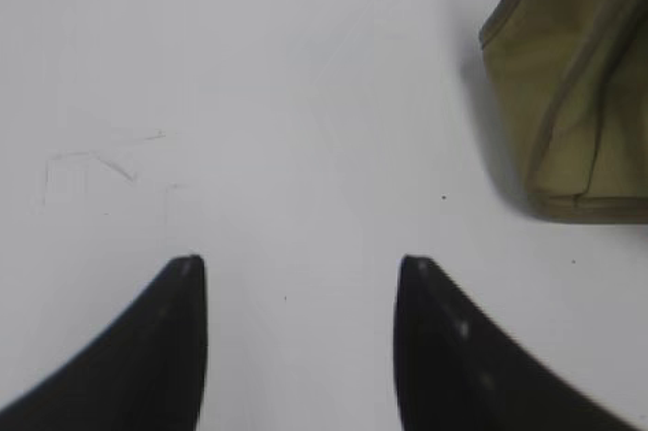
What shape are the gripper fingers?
They are tapered, narrowing toward blunt tips.
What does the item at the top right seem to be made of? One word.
Fabric
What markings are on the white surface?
Thin grey lines and small dark specks
How big is the gap between the gripper tips and the yellow bag at 615,82?
roughly 31.5 cm
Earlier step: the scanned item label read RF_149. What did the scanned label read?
RF_149
